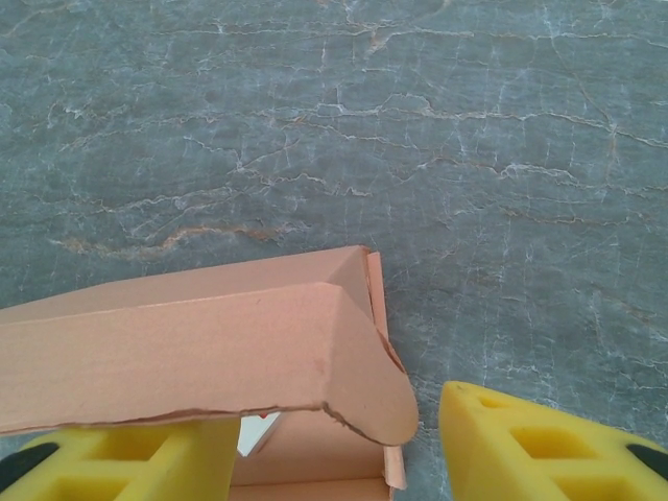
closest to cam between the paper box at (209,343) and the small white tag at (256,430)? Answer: paper box
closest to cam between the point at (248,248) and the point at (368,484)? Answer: point at (368,484)
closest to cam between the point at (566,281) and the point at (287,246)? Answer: point at (566,281)
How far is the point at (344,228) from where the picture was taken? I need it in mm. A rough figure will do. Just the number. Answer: 249
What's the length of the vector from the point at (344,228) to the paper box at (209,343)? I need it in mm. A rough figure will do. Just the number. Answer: 185
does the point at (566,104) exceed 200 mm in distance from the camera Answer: Yes.
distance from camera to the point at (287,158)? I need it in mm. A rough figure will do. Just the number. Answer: 277
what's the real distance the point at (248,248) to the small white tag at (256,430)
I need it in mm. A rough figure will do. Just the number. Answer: 106
